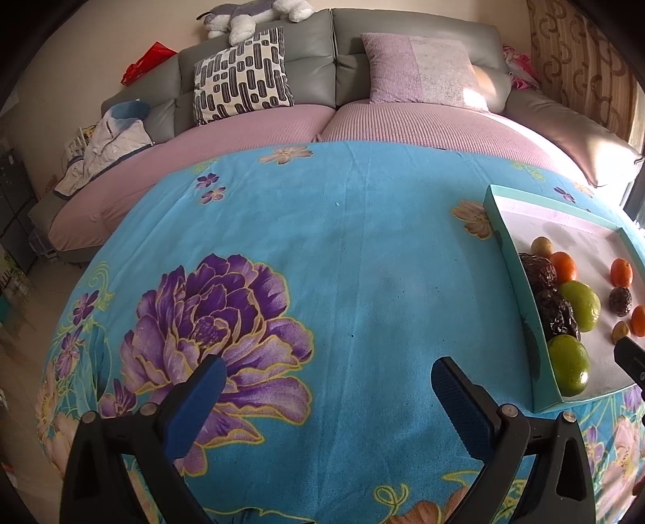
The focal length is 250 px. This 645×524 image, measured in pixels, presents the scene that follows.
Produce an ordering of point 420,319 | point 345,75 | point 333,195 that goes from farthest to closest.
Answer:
point 345,75 → point 333,195 → point 420,319

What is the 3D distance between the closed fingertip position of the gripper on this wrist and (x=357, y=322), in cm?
4.2

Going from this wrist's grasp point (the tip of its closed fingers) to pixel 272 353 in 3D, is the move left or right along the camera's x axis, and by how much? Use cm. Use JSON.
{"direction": "left", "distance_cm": 3.6}

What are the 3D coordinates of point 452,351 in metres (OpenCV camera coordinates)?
(0.083, 0.044, 0.144)

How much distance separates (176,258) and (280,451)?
8.40 inches

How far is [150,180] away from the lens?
50.7 cm

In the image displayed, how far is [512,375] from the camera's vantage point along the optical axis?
4.92 inches

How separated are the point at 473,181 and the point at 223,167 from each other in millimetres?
386

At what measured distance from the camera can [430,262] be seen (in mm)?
193

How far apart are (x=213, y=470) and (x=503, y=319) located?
0.737 feet

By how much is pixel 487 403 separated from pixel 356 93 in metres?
1.006

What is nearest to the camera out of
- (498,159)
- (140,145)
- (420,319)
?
(420,319)

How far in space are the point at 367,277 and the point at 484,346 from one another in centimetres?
10.3

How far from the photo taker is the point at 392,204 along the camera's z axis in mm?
250

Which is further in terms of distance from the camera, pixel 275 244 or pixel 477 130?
pixel 477 130

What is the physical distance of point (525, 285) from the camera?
0.139 metres

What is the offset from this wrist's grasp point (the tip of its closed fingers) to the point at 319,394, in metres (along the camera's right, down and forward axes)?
(-0.004, 0.031, 0.008)

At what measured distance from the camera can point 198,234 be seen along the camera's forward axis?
0.820ft

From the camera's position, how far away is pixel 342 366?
14.8cm

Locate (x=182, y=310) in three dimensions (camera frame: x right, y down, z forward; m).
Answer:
(-0.123, 0.023, 0.184)

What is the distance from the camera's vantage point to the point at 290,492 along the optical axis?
3.90 inches

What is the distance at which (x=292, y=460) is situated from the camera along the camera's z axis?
0.112 m

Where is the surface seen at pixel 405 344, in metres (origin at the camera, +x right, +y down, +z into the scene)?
(0.051, 0.039, 0.152)

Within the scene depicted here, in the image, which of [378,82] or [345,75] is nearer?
[378,82]

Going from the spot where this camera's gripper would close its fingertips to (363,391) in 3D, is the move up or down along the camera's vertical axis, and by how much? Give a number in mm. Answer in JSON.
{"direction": "down", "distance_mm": 29}

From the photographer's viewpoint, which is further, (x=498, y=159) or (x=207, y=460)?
(x=498, y=159)

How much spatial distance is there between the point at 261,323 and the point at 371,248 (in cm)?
11.0
